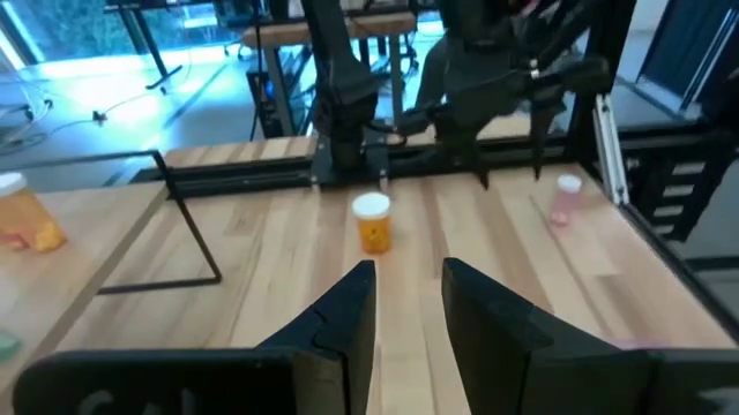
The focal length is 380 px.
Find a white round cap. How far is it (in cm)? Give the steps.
Position in the image: (371, 205)
Opposite edges: (352, 206), (389, 206)
Size in pixels = 389 - 352 = 37 px
Physical size ≈ 4.4 cm
Distance from the camera = focal length * physical size / size in pixels = 380 * 4.4 / 37 = 45.2 cm
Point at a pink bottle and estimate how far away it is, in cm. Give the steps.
Position in the image: (568, 180)
Opposite edges: (560, 225), (571, 175)
Size in pixels = sqrt((571 - 560)^2 + (225 - 175)^2) = 51 px
Physical size ≈ 6.6 cm
Distance from the camera = focal length * physical size / size in pixels = 380 * 6.6 / 51 = 49.2 cm
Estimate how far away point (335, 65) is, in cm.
50.1
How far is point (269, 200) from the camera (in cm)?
58.8
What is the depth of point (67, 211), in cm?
34.1
